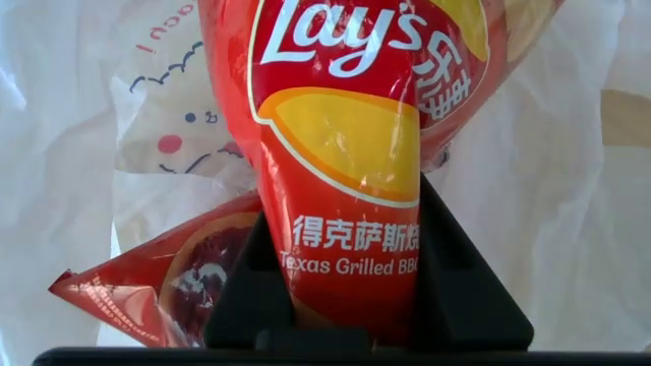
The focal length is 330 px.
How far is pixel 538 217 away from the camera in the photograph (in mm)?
205

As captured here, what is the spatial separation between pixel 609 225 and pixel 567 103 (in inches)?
3.00

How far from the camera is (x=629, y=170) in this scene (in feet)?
0.630

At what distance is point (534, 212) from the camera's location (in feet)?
0.675

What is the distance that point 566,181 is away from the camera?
7.88 inches

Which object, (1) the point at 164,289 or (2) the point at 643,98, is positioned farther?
(2) the point at 643,98

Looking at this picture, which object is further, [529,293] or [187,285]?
[529,293]

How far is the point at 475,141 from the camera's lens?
0.220 metres

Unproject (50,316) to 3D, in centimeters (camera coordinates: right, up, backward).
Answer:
(-15.9, -7.8, -19.2)

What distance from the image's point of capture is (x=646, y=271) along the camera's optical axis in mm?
183

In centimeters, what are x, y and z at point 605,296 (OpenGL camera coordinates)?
(16.4, -6.6, -19.0)

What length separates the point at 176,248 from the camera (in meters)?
0.096

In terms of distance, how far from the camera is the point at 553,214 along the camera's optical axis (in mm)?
202

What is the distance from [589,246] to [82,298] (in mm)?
249

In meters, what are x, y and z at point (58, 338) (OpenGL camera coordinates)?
(-0.150, -0.088, -0.187)

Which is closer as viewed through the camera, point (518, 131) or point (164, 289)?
point (164, 289)

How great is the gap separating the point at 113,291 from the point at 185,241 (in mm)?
23

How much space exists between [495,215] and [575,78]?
92 mm

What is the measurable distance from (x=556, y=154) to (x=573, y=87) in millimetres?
39

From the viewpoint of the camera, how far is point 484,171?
0.713ft
